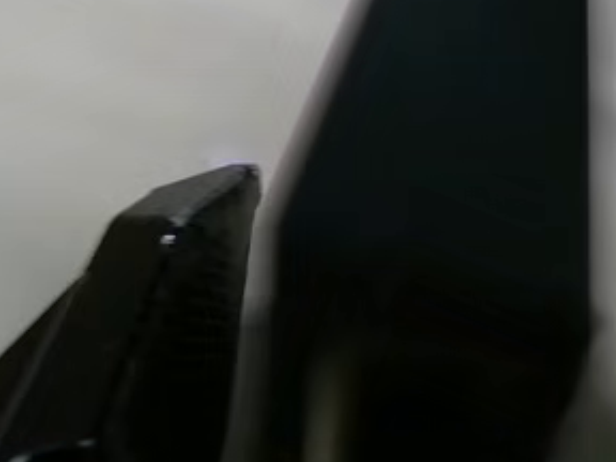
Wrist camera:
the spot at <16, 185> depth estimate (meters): 0.119
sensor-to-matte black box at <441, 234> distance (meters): 0.081
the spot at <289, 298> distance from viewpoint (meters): 0.081
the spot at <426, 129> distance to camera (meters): 0.092
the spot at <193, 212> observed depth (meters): 0.082
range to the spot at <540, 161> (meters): 0.089
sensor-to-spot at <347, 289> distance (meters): 0.078
